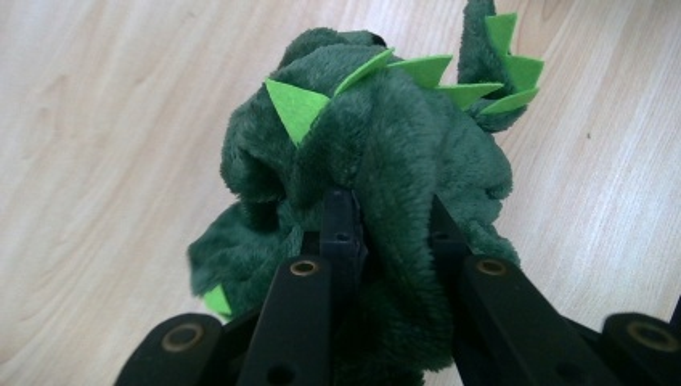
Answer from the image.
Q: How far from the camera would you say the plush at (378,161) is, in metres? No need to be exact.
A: 0.08m
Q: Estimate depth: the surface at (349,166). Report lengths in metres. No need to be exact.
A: 0.09m
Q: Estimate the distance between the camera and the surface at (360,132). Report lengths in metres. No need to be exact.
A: 0.09m
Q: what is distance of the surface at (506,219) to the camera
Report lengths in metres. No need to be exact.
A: 0.21m
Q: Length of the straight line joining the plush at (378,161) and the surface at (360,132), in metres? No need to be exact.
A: 0.01m
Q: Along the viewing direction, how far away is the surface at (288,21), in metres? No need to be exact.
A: 0.23m
